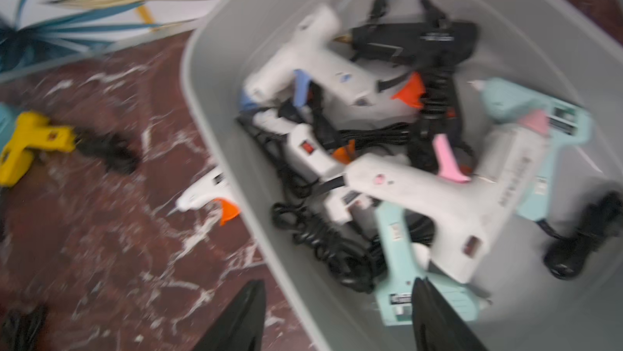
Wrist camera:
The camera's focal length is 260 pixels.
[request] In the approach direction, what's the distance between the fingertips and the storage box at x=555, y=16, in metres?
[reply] 0.196 metres
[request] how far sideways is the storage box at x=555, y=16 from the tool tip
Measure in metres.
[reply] right 0.195 metres
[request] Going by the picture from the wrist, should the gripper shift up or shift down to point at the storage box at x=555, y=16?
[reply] up
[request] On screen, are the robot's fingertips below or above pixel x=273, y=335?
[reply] above
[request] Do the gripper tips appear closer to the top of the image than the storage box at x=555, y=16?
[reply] no
